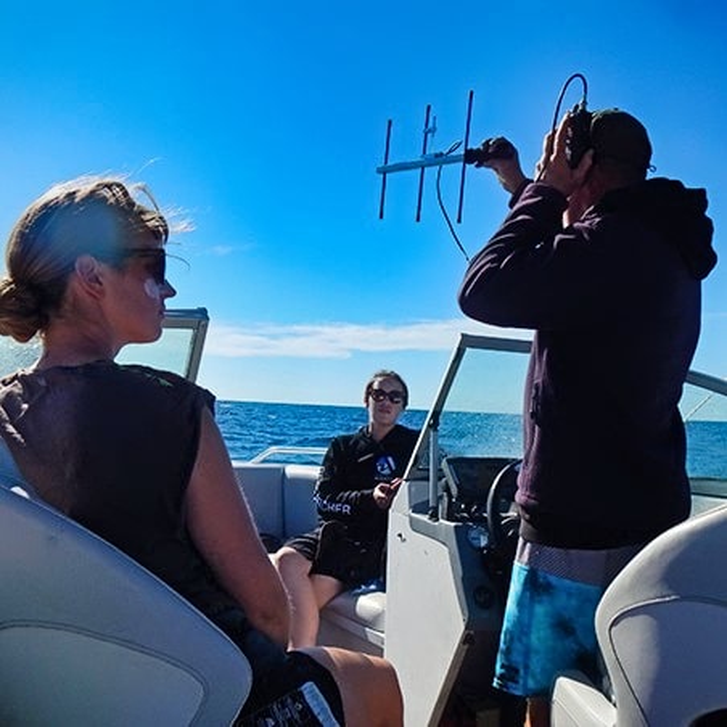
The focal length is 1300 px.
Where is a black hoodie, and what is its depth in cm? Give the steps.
Pixel: (600, 353)
Edge pixels: (600, 201), (600, 546)
Apparent size = 546 - 201 = 345 px
Real size ~ 68.1 cm
Distance from the camera = focal length * real size / apparent size = 1300 * 68.1 / 345 = 256.6 cm
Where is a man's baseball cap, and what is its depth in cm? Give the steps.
Pixel: (620, 139)
Edge pixels: (592, 115), (650, 163)
Apparent size = sqrt((650 - 592)**2 + (163 - 115)**2) = 75 px
Real size ~ 15.7 cm
Distance from the camera = focal length * real size / apparent size = 1300 * 15.7 / 75 = 272.1 cm
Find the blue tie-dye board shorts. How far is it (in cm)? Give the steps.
Pixel: (552, 615)
Edge pixels: (515, 694), (584, 550)
Apparent size = sqrt((584 - 515)**2 + (694 - 550)**2) = 160 px
Real size ~ 31.9 cm
Distance from the camera = focal length * real size / apparent size = 1300 * 31.9 / 160 = 259.2 cm
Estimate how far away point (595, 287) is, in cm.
250.6
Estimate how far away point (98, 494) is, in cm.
237.1
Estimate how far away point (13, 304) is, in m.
2.55
